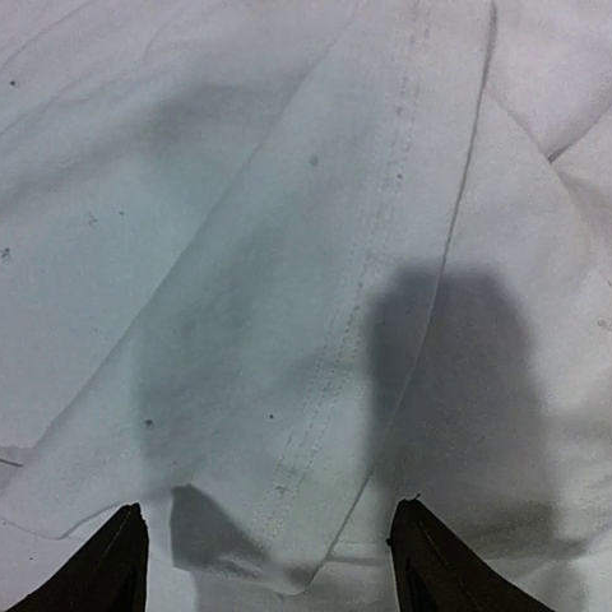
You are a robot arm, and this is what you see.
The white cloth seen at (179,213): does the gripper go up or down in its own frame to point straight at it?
Up.

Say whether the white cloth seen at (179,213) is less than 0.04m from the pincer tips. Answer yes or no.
No.

